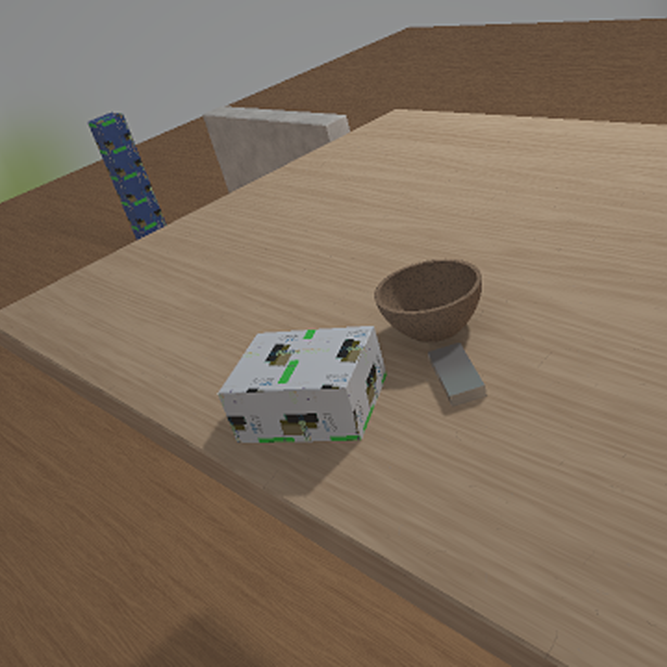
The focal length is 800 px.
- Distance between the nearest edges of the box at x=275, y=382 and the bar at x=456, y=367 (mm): 35
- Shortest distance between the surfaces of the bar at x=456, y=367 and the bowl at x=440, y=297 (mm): 14
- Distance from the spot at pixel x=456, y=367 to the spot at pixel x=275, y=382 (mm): 136
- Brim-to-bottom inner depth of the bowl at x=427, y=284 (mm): 34
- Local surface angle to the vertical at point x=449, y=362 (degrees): 90
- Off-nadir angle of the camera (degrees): 61
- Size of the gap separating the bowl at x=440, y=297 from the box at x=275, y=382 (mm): 29
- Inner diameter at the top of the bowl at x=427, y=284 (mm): 82
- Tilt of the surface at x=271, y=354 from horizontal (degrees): 0
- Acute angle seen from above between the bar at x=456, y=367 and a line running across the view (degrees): 81
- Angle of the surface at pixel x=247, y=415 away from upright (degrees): 0
